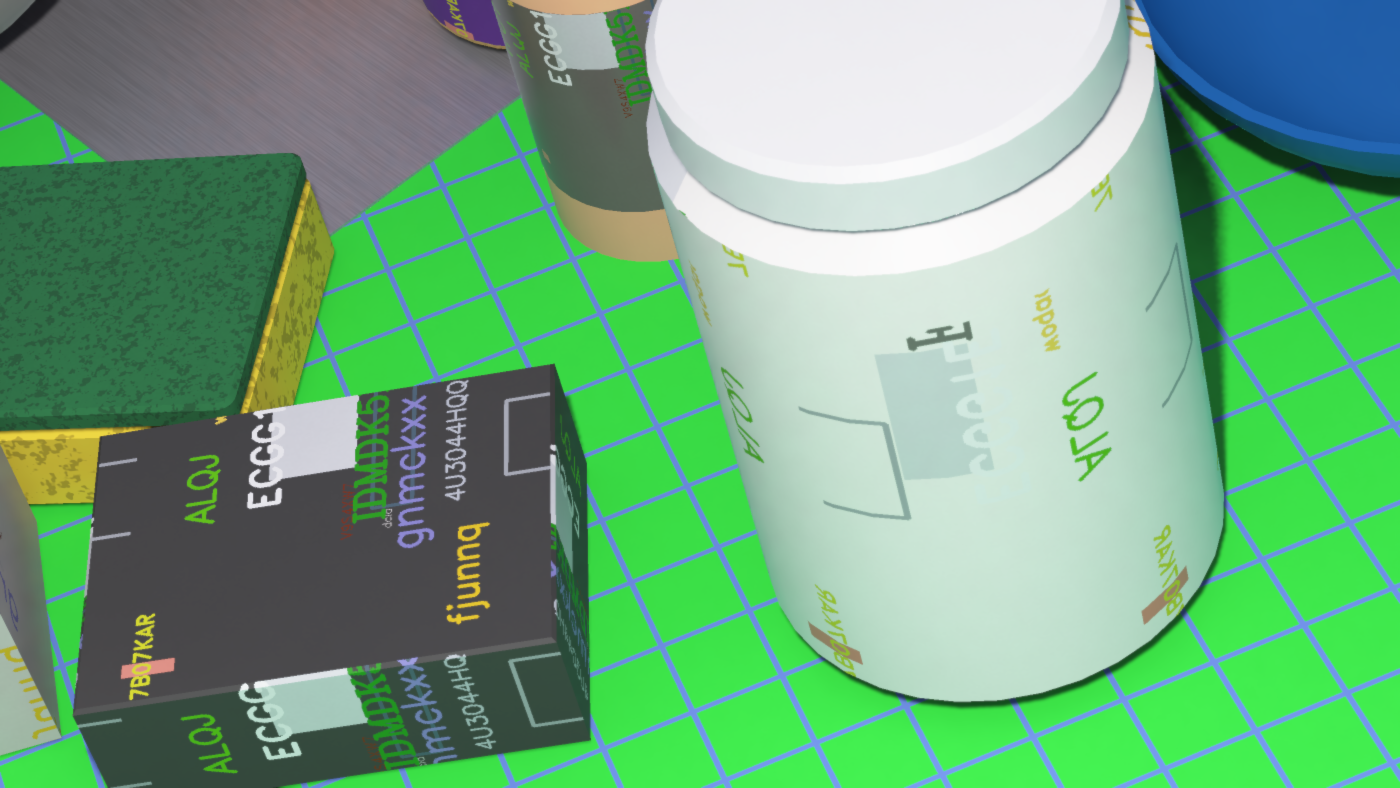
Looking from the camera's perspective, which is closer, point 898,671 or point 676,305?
point 898,671

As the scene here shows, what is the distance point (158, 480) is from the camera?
32.03 inches

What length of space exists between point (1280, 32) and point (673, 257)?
0.452 ft

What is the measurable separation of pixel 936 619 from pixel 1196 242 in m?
0.133

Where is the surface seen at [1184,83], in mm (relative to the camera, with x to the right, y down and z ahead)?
(98, -63, 835)

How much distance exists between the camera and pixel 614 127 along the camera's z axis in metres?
0.845

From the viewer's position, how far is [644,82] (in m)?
0.837

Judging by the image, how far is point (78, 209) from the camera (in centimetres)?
87.6

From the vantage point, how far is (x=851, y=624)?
30.09 inches

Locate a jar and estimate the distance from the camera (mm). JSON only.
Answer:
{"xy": [944, 325], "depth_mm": 695}

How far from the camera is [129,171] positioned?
88.1cm

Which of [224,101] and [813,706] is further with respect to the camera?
[224,101]

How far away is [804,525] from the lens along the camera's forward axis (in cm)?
74.9

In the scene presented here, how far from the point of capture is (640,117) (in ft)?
2.766

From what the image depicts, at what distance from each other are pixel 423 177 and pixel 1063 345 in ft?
0.778

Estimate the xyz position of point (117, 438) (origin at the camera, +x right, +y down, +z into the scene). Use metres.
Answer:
(-0.116, 0.009, 0.824)
